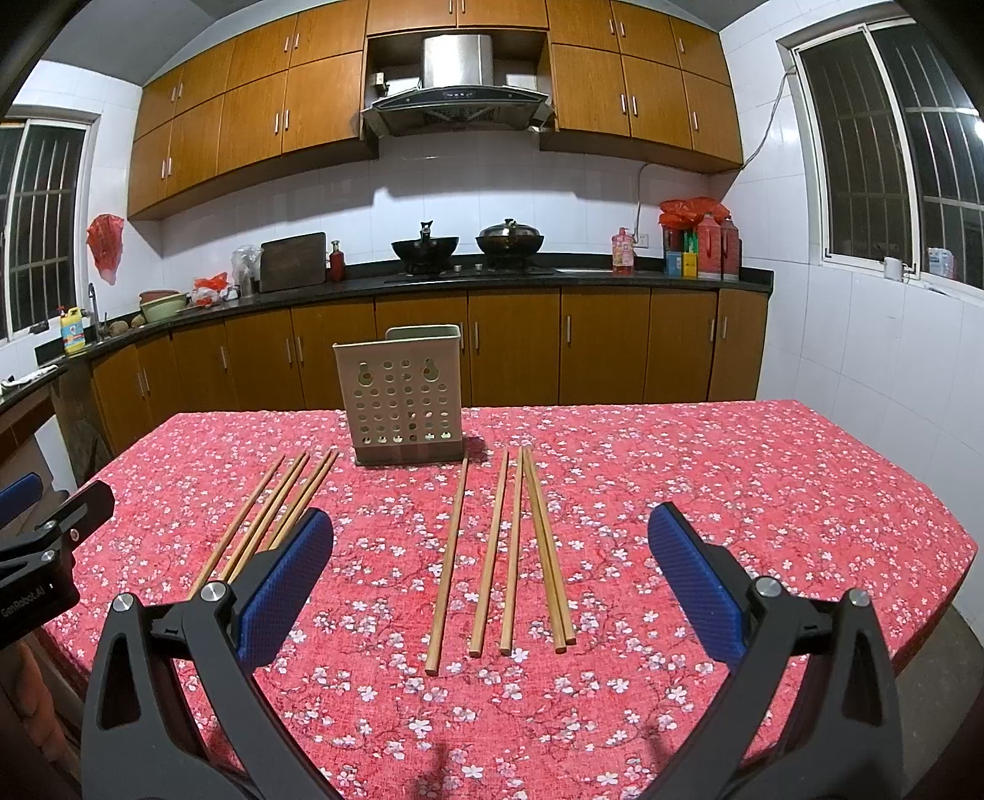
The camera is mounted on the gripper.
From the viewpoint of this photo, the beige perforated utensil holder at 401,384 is 39.0 cm away.
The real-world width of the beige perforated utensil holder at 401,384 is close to 12.8 cm.
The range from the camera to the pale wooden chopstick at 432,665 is 18.6 cm.
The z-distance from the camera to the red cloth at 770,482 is 34.4 cm.
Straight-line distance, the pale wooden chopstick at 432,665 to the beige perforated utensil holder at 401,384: 27.6 cm.
